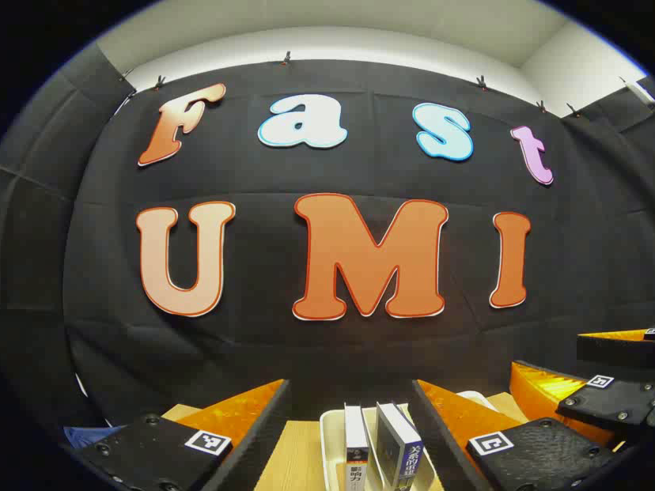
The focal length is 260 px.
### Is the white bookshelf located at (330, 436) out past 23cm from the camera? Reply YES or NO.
YES.

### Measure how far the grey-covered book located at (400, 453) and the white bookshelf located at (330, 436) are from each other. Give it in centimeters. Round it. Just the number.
23

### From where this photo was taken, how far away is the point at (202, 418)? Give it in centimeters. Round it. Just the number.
8

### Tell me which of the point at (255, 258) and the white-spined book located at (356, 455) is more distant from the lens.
point at (255, 258)

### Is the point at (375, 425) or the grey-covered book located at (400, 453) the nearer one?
grey-covered book located at (400, 453)

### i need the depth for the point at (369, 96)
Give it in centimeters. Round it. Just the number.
61

